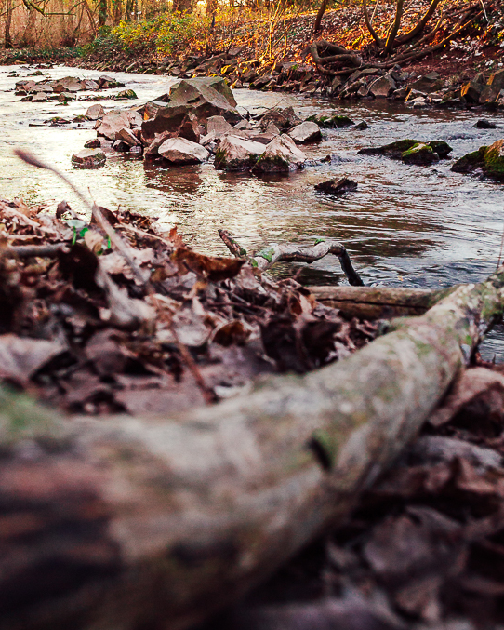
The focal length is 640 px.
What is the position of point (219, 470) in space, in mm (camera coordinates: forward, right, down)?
(784, -40, 179)

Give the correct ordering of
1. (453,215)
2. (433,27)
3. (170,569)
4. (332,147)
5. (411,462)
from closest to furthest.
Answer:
(170,569), (411,462), (453,215), (332,147), (433,27)

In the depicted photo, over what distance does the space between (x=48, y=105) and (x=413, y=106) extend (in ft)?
19.3

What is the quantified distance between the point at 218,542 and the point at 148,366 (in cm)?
63

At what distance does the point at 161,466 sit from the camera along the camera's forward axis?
28.8 inches

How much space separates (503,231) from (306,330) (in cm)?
289

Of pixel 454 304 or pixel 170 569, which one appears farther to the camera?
pixel 454 304

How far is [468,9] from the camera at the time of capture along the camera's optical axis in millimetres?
11030

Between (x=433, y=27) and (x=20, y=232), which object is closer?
(x=20, y=232)

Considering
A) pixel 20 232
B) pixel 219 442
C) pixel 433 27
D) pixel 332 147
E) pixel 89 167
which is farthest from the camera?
pixel 433 27

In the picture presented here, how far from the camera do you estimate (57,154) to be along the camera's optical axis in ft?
20.2

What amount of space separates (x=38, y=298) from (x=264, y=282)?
38.2 inches

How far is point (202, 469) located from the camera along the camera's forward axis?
2.51 ft

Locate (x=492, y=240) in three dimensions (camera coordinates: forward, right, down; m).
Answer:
(3.93, 1.44, -0.46)

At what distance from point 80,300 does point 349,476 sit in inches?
31.2

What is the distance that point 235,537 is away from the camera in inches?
30.2

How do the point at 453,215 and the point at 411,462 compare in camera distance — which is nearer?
the point at 411,462

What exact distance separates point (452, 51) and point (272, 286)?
1028 cm

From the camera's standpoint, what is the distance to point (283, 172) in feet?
18.7

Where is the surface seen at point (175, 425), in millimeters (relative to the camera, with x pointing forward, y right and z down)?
(816, -97, 133)

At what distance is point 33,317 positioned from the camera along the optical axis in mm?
1385

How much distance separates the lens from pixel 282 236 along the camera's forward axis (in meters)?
3.86

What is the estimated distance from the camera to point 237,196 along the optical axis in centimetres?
484
